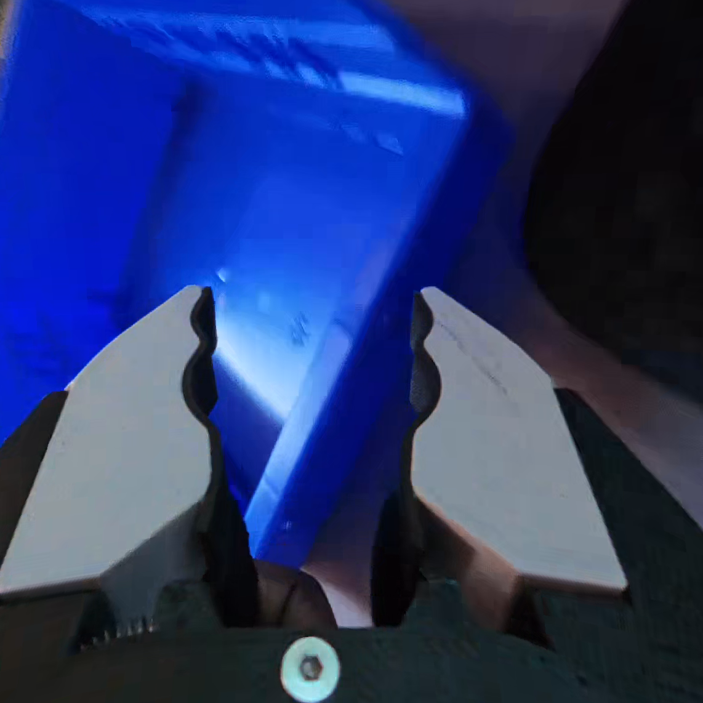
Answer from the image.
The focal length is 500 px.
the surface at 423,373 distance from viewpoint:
10.4 cm
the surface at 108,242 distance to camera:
34.6 cm
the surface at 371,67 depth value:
15.0 cm
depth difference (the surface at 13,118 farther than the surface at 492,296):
10.4 cm
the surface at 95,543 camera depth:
6.4 cm
